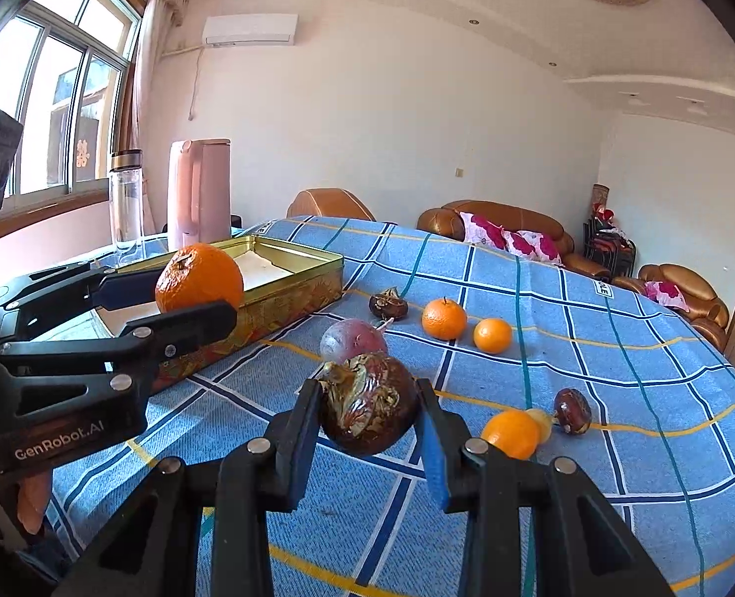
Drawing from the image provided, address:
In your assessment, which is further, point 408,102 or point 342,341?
point 408,102

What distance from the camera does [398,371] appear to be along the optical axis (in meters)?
0.103

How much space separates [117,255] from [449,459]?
22.29 inches

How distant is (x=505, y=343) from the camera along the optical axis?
275 mm

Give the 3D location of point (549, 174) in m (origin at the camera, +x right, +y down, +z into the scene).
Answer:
(2.211, -1.533, 3.007)

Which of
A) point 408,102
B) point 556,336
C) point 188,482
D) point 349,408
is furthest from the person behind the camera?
point 408,102

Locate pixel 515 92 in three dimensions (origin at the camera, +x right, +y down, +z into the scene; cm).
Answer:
(165.0, -232.2, 253.3)

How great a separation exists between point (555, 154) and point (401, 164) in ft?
6.929

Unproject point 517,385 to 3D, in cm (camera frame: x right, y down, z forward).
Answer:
(13.1, 7.5, 23.5)

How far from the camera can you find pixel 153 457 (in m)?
0.128

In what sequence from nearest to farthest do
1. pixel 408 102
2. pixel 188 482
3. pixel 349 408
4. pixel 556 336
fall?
pixel 188 482 < pixel 349 408 < pixel 556 336 < pixel 408 102

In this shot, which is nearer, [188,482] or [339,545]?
[188,482]

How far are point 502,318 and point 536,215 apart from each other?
10.478 feet

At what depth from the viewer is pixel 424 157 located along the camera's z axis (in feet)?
8.583

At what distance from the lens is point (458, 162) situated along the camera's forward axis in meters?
2.709

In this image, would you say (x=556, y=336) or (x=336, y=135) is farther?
(x=336, y=135)

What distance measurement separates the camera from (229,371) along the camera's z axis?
22.0 cm

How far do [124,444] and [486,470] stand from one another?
0.654 ft

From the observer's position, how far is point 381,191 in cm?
264.1

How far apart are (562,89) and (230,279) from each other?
4.481 metres

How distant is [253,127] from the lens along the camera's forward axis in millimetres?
2120

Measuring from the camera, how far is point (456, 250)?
45.3cm

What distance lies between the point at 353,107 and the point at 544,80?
2517 millimetres
